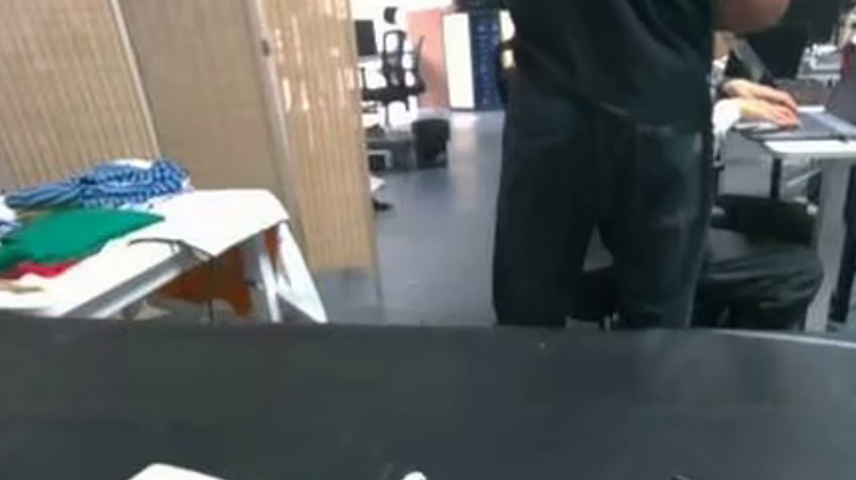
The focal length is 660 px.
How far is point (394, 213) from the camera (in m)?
4.051
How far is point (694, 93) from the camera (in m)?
1.026
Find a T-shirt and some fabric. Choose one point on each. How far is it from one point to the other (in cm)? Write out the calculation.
T-shirt: pixel (611, 15), depth ~ 95.8 cm
Fabric: pixel (607, 173), depth ~ 107.9 cm
Difference in the image plane ~ 20.2 cm
Depth difference = 107.9 - 95.8 = 12.1 cm
Total distance = sqrt(difference in the image plane**2 + depth difference**2) = sqrt(20.2**2 + 12.1**2) = 23.5 cm
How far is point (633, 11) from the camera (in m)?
0.957
